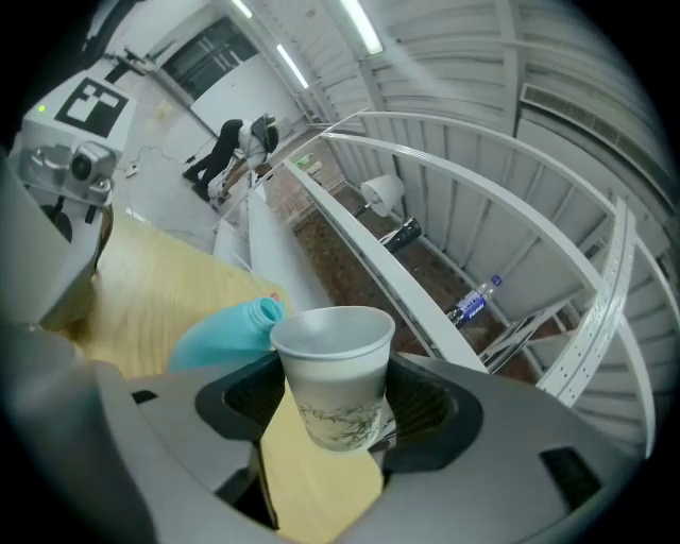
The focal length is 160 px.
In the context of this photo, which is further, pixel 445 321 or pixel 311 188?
pixel 311 188

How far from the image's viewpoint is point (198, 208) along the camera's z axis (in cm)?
133.7

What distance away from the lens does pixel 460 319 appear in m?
0.35

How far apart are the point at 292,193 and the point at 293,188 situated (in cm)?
14.9

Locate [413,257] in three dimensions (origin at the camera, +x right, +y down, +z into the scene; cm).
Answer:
(53.4, -10.9, 104.3)

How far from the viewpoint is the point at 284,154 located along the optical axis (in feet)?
12.29

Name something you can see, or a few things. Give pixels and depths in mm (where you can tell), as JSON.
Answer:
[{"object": "turquoise vase-shaped container", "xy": [218, 332], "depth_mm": 97}, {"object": "white paper cup", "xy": [333, 374]}]

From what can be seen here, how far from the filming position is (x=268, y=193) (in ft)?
9.04

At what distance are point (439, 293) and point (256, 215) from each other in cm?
129.6

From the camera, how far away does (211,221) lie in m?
1.46

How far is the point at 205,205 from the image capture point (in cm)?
149.2

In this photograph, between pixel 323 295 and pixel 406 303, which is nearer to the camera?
pixel 406 303

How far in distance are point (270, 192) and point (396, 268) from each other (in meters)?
3.14

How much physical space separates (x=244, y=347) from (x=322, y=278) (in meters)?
1.22

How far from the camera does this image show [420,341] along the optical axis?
2.587 feet

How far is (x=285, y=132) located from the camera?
4.10 m

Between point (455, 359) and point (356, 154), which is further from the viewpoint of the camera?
point (356, 154)

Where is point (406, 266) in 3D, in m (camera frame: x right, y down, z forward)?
(0.478, -0.050, 1.047)
